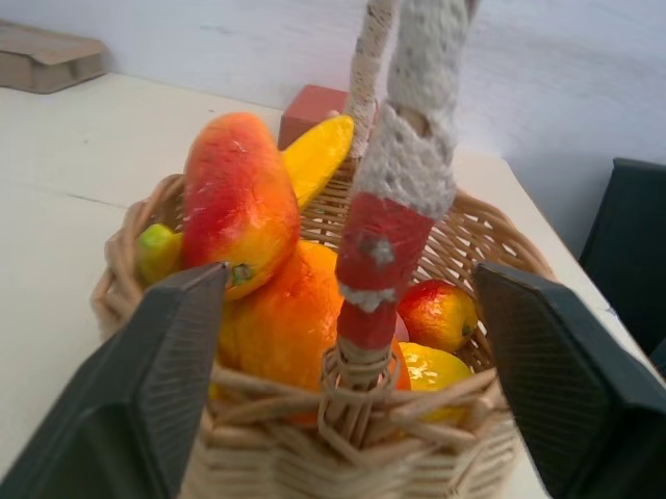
1. If some code reports x(the basket handle) < x(the mango-like fruit at (241, 222)) for this photo, which way across the image, right or left, does its x-axis run?
Left
2. Is it wrong to say the mango-like fruit at (241, 222) isn't to the right of the basket handle?
No
3. If a robot cleared objects in order of distance from the camera, nearest first, would the basket handle be cleared before the mango-like fruit at (241, 222)?
Yes
4. Suppose someone stood far beyond both objects, looking straight back toward the camera. Which would be farther from them, the mango-like fruit at (241, 222) or the basket handle?
The basket handle
